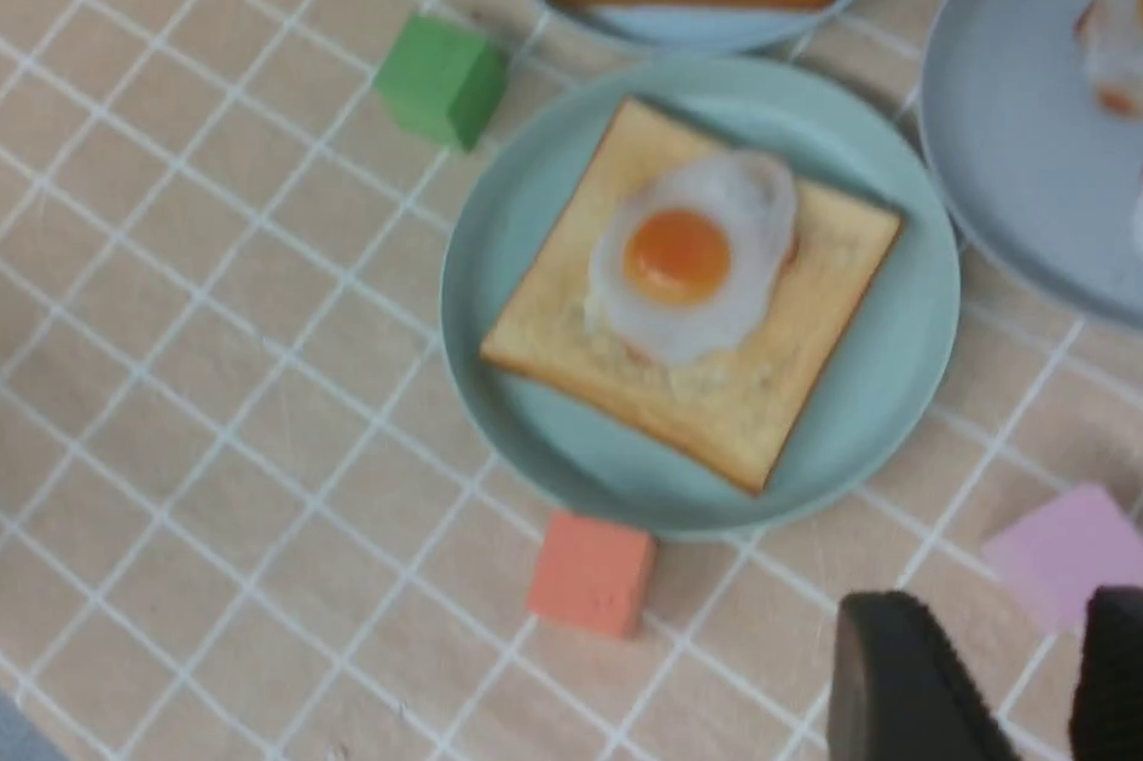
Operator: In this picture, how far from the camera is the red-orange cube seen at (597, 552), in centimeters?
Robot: 37.2
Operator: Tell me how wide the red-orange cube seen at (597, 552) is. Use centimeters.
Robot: 3.8
